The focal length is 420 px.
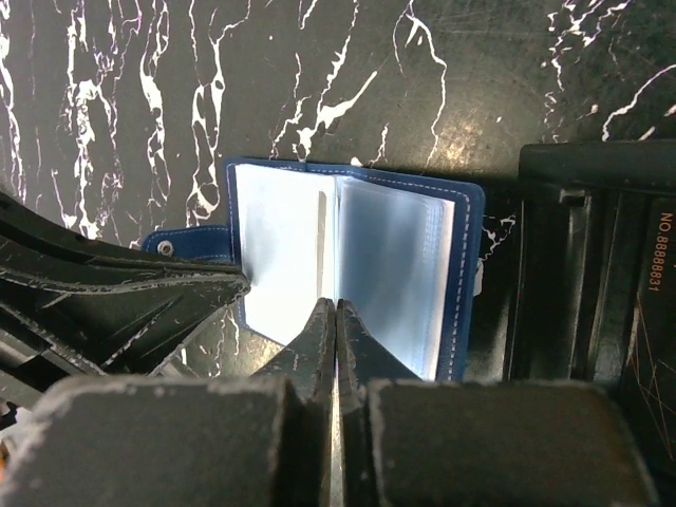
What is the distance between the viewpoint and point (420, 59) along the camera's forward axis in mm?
161

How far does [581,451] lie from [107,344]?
8.41 inches

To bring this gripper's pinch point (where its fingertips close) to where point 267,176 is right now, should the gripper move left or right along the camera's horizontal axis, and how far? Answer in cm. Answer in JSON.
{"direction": "left", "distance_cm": 3.5}

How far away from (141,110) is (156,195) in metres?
0.06

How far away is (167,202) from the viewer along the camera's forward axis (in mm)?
275

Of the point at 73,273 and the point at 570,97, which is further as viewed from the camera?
the point at 73,273

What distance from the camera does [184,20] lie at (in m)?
0.23

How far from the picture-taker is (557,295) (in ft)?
0.37

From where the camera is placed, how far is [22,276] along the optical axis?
0.16 metres

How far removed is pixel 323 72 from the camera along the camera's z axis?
0.19m

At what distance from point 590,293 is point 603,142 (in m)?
0.04

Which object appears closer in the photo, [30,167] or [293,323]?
[293,323]

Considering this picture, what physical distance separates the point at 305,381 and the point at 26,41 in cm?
41.0

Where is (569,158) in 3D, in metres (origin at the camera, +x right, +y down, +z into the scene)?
(0.056, -0.024, 0.101)

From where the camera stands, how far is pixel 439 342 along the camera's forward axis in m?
0.14

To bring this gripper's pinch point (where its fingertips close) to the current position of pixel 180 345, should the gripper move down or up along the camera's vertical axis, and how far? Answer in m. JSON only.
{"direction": "down", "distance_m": 0.027}

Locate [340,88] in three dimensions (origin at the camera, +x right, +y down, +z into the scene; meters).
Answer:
(-0.001, -0.076, 0.184)

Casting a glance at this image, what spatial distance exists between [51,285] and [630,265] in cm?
21.1

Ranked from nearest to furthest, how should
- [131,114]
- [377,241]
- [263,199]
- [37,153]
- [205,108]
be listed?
[377,241], [263,199], [205,108], [131,114], [37,153]

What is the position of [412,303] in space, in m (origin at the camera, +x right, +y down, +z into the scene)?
(0.026, 0.017, 0.152)

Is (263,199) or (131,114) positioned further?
(131,114)

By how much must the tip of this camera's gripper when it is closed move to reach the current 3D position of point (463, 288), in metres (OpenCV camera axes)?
(0.041, -0.009, -0.015)

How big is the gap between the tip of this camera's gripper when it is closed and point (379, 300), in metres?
0.02

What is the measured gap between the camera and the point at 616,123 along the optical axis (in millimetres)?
131

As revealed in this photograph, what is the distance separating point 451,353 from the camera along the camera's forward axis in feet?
0.47

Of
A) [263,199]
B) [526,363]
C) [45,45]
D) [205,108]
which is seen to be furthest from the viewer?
[45,45]

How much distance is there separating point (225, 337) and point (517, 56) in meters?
0.23
